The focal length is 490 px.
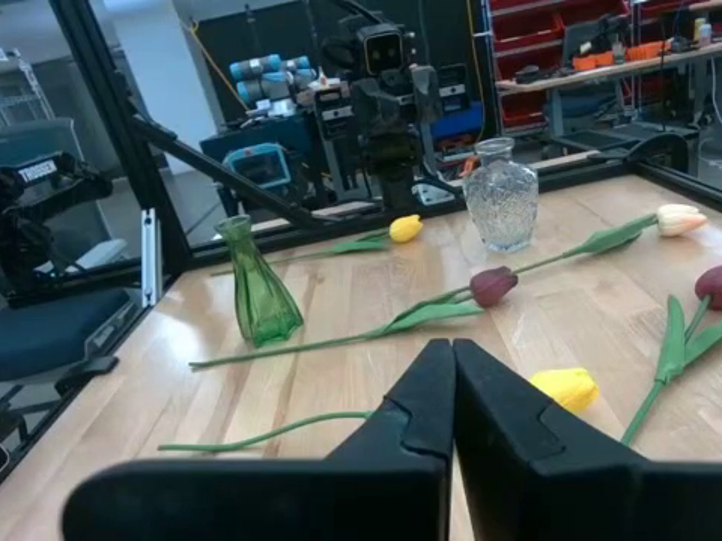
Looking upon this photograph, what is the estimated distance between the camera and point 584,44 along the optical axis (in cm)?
321.4

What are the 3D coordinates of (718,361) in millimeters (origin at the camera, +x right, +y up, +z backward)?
(255, -65, -320)

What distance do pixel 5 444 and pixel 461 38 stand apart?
174.67 inches

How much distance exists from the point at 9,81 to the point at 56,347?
3717 millimetres

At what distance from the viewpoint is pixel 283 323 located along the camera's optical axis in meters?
0.516

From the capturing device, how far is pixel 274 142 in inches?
108.73

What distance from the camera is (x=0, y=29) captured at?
162.40 inches

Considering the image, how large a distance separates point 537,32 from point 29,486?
465.1 cm

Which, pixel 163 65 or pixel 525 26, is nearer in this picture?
pixel 525 26

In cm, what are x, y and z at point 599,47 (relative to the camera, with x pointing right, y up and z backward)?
(161.2, 151.3, -312.6)

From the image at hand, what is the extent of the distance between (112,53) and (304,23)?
13.871 feet

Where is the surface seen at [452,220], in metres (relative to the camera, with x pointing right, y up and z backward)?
(0.139, 0.076, -0.724)

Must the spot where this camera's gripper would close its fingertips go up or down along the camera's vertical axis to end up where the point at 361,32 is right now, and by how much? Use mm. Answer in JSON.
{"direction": "up", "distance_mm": 299}

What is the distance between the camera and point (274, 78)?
2.728 metres

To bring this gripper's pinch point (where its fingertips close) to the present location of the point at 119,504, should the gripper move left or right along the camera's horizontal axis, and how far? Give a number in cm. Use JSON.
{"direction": "left", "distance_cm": 3.8}

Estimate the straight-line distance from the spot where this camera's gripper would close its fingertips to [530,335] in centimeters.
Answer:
32.8

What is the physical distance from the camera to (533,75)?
3.081 meters

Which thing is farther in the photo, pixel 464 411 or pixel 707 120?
pixel 707 120

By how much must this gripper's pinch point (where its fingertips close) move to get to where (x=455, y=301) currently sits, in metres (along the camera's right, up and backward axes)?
(0.076, -0.013, -0.386)

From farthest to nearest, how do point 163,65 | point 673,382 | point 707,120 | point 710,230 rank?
point 163,65 > point 707,120 > point 710,230 > point 673,382

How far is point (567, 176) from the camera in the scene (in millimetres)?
731

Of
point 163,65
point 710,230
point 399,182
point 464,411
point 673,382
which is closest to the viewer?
point 464,411

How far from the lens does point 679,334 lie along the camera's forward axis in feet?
1.099

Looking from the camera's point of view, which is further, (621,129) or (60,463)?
(621,129)

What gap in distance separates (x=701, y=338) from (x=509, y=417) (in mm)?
347

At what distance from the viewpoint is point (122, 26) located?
4.861 meters

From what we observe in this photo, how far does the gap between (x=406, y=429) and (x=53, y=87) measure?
17.597 ft
